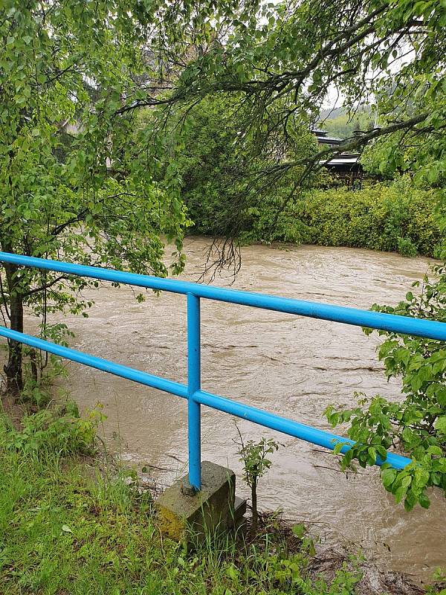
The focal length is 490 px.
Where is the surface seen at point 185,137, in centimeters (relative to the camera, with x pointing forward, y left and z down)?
(317, 24, -104)

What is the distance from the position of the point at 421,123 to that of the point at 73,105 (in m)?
3.07

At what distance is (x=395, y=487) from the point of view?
1.41 metres

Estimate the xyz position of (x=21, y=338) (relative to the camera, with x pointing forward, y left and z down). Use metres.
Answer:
(2.60, 1.07, 0.22)

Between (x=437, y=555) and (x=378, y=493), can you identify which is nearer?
(x=437, y=555)

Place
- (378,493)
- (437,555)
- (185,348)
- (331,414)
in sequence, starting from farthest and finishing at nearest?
(185,348) > (378,493) > (437,555) > (331,414)

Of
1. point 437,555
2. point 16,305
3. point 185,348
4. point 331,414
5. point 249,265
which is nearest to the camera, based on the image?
point 331,414

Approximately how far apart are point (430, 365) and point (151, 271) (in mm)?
3385

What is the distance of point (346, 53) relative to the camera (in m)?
4.18

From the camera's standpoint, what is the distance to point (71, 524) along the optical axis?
6.70 feet

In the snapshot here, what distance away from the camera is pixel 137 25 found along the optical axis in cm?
348

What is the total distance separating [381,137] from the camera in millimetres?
4211

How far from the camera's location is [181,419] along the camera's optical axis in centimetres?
487

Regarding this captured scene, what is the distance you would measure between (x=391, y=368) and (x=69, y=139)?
274 cm

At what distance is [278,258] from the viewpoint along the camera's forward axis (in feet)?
47.4

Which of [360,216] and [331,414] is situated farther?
[360,216]

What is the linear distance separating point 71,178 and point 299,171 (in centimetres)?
201

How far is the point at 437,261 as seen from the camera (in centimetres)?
1470

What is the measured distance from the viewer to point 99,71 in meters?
3.55

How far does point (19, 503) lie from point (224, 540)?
92cm

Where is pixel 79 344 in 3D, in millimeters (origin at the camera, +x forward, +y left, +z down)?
(6914, 2026, 668)

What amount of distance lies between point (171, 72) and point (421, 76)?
2.01 meters

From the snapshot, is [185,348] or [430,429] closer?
[430,429]
